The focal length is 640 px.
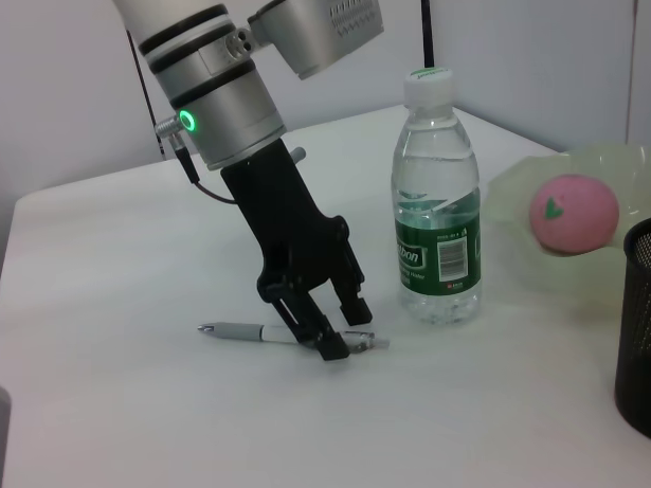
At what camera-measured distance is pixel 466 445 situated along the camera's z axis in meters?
0.368

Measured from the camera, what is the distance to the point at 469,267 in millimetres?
440

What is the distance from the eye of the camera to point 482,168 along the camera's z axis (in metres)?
0.714

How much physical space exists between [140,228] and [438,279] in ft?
1.250

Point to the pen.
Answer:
(266, 331)

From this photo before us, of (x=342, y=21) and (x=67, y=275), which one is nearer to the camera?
(x=342, y=21)

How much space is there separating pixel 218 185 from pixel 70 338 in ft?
0.983

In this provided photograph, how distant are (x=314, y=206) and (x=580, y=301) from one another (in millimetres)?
215

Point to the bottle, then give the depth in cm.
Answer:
(438, 203), 41.7 cm

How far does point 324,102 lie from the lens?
3.099 ft

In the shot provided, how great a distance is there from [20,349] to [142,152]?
43.6cm

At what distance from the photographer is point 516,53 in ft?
2.513

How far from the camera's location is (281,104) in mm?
928

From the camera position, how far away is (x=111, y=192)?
0.804 m

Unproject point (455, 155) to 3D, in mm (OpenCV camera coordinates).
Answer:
(84, -57, 411)

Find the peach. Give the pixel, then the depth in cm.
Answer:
(573, 211), 50.0 cm

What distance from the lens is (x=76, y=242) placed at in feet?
2.248

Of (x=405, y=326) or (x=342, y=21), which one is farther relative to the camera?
(x=405, y=326)

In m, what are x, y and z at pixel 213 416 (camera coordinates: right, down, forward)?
(-0.072, 0.112, 0.418)

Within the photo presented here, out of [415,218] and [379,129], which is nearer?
[415,218]
